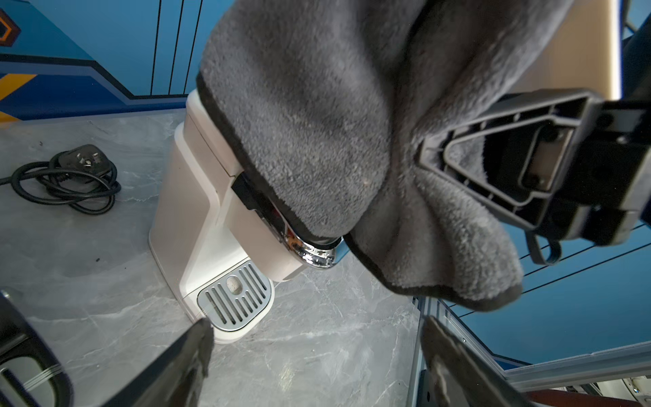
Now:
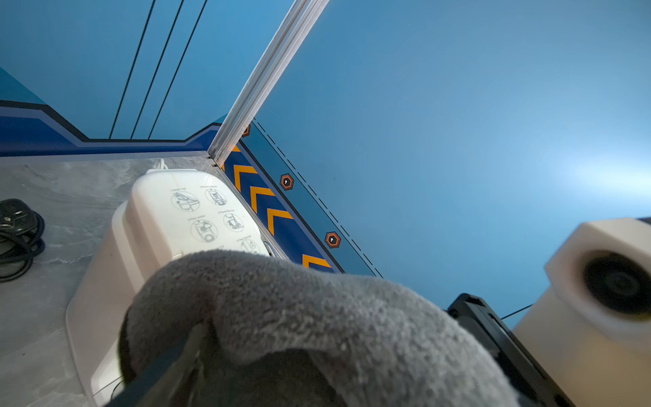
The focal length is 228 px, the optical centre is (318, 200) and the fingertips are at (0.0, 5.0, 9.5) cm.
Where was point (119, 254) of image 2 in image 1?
[186, 164]
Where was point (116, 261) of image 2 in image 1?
[184, 171]
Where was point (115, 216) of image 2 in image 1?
[176, 135]
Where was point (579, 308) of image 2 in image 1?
out of view
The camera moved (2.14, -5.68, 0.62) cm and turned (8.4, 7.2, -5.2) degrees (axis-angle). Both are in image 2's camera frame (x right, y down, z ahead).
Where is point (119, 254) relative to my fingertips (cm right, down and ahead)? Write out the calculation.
Match in image 1: (186, 164)
Lens distortion: small, but non-square pixels can throw off triangulation
Depth ≈ 19.5 cm
Right of the camera ≈ -17.1 cm
Down from the camera ≈ 4.4 cm
From the fingertips = (right, down, depth) - fingertips = (-17.1, 4.4, 19.5) - (0.0, 5.0, 9.5) = (-17.1, -0.6, 10.0) cm
Between the fingers? no
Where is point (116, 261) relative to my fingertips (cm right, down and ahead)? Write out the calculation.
Match in image 1: (184, 171)
Lens distortion: small, but non-square pixels can throw off triangulation
Depth ≈ 19.8 cm
Right of the camera ≈ -17.6 cm
Down from the camera ≈ 5.0 cm
From the fingertips = (right, down, depth) - fingertips = (-17.6, 5.0, 19.8) - (0.0, 5.0, 9.5) = (-17.6, 0.0, 10.3) cm
Between the fingers? no
